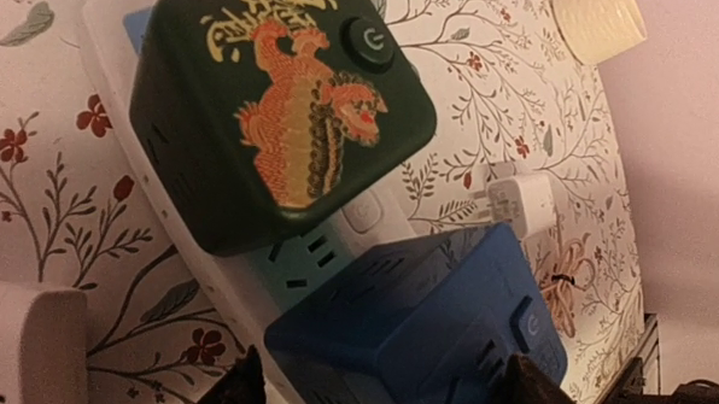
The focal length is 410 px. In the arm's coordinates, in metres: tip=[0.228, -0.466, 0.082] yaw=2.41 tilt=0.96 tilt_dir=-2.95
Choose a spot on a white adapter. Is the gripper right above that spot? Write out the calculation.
White adapter: at (50, 331)
Where the gripper would land: (384, 380)
Offset right in the image ≈ -0.078 m
Offset up in the image ≈ 0.006 m
Image right, in the arm's axes = (cos(yaw), sin(yaw)) = (cos(2.41), sin(2.41)) = (-0.744, 0.668)
Image up, in the arm's axes = (-sin(yaw), cos(yaw)) = (-0.668, -0.744)
Move = offset right · image right + offset up · image up = -0.078 · (-0.744, 0.668) + 0.006 · (-0.668, -0.744) = (0.054, -0.057) m
Target = tip + move = (0.228, -0.466) + (0.054, -0.057) = (0.282, -0.523) m
Length of the move = √(0.054² + (-0.057)²) = 0.079 m
Lined up (within 0.02 m)? 0.079 ≥ 0.02, so no
